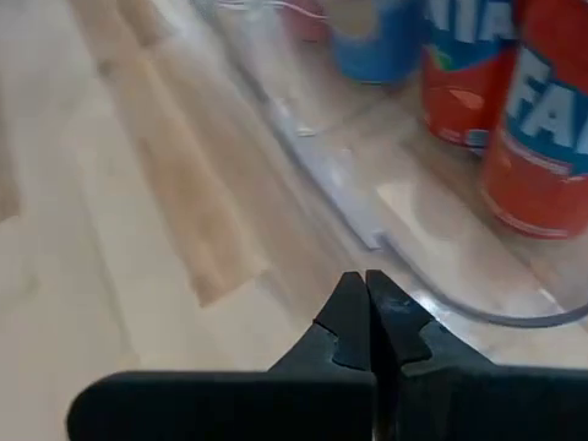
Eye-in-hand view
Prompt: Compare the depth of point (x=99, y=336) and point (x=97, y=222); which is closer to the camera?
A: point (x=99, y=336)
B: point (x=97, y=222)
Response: A

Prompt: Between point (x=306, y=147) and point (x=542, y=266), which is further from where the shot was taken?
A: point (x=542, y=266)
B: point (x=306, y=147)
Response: B

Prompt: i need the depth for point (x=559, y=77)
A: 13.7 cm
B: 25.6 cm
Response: A

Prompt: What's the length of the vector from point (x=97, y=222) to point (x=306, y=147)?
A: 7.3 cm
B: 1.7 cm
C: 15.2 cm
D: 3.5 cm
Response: C

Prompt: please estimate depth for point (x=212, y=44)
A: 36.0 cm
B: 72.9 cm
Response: A

